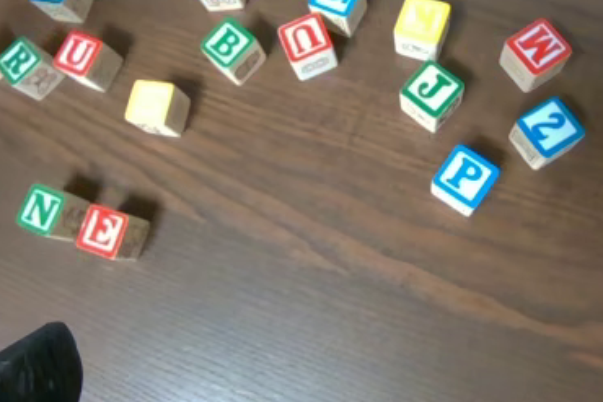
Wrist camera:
Q1. Suppose a coordinate system puts the yellow-faced cube @ <158, 104> at a lower x than the yellow block @ <426, 12>. Toward which image side, right or left, does x increase?
A1. Right

Q2. If the yellow block @ <426, 12> tows the yellow-faced cube @ <158, 104> behind it, which way is the pair heading in the image, left or right?
A2. Right

